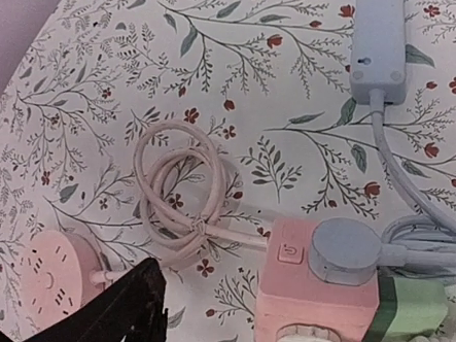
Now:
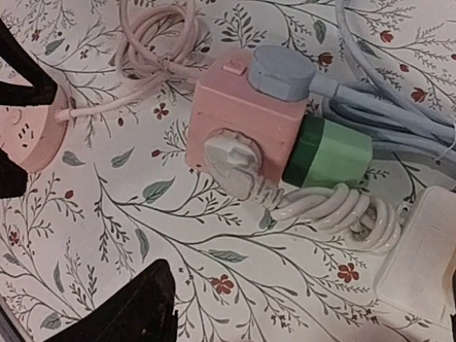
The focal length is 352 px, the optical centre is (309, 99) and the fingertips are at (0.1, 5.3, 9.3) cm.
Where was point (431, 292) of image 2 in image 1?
out of view
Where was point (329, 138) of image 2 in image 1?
[405, 304]
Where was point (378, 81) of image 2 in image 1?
[437, 216]
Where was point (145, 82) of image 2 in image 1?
[182, 244]
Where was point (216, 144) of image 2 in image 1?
[292, 340]
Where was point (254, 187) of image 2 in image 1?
out of view
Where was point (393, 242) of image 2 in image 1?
out of view
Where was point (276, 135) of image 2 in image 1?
[353, 322]
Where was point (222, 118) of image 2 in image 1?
[294, 316]
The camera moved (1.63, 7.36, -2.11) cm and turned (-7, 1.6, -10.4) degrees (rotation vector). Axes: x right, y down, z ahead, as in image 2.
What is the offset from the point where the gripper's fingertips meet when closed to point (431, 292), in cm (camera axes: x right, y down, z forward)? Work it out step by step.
In image 1: out of view, so can't triangulate
Depth by eye ≈ 17.7 cm
Right of the camera ≈ 7.2 cm
Down from the camera ≈ 11.3 cm
From the fingertips = (right, down, depth) - fingertips = (7.2, 11.3, 17.7) - (0.1, 5.3, 9.3) = (7.1, 6.0, 8.4) cm
Between the fingers? no
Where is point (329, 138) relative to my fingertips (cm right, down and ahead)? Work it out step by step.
In image 1: (405, 304)
Lens distortion: too large to triangulate
Depth by eye ≈ 19.5 cm
Right of the camera = (x - centre x) · depth / focal length = (329 - 309) · 19.5 / 352 = 1.1 cm
Down from the camera = (y - centre y) · depth / focal length = (138 - 99) · 19.5 / 352 = 2.2 cm
From the fingertips = (right, down, depth) - fingertips = (1.1, 2.2, 19.5) - (0.1, 5.3, 9.3) = (1.0, -3.1, 10.2) cm
Between the fingers? no
